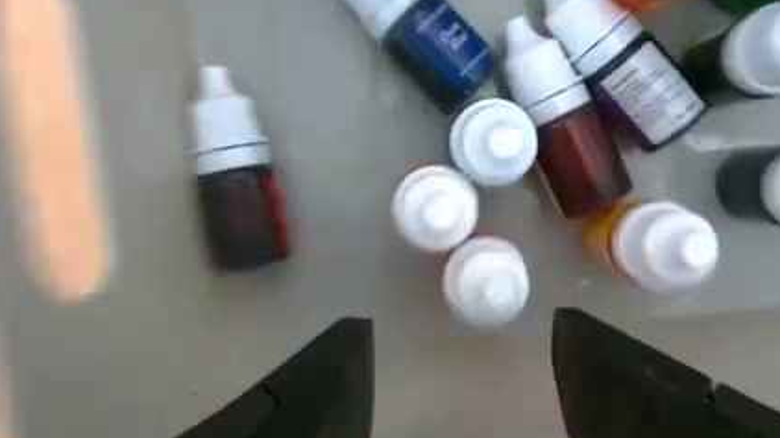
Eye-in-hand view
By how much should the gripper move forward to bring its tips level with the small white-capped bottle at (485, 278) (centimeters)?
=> 0.9 cm or so.
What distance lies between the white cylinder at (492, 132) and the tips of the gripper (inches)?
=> It's 1.6 in.
